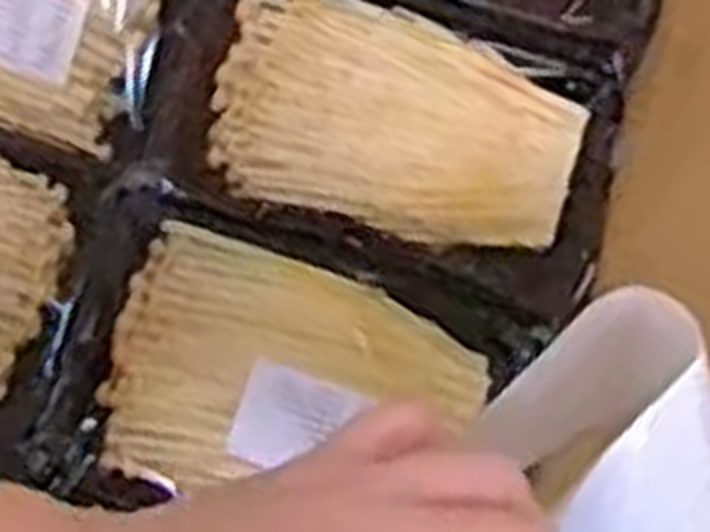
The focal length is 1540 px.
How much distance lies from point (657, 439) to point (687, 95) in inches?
10.20

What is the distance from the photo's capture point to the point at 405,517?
36.8cm

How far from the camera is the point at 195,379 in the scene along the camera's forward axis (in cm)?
63.0

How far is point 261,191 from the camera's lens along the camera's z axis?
646 millimetres

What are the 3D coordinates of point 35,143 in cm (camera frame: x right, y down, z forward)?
(-13.5, -5.2, 64.4)

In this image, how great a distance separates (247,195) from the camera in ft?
2.12

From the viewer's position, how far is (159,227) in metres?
0.64

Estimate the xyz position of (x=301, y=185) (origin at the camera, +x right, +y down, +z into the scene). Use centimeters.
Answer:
(-2.2, -3.4, 64.8)

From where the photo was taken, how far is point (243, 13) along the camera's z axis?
0.67 metres

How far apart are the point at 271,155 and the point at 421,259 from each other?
0.246ft

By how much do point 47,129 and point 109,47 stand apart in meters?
0.04

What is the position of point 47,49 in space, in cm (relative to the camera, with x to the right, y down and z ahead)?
(-13.0, -9.2, 64.4)

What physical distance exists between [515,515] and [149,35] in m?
0.35

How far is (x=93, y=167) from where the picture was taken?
654 mm

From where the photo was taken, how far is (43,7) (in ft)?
2.11

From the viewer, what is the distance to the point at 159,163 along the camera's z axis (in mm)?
636

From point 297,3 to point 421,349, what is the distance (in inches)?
6.29
